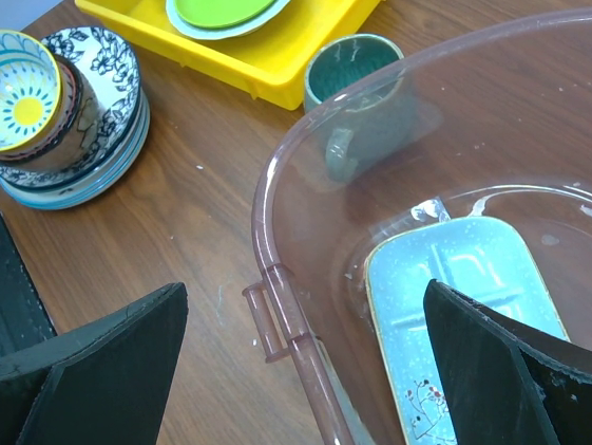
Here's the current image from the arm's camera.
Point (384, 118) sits 29.2 cm from the camera.
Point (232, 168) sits 47.1 cm from the camera.
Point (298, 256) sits 28.2 cm from the camera.
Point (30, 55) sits 42.3 cm from the camera.
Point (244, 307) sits 39.8 cm from the camera.
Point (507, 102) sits 30.6 cm from the camera.
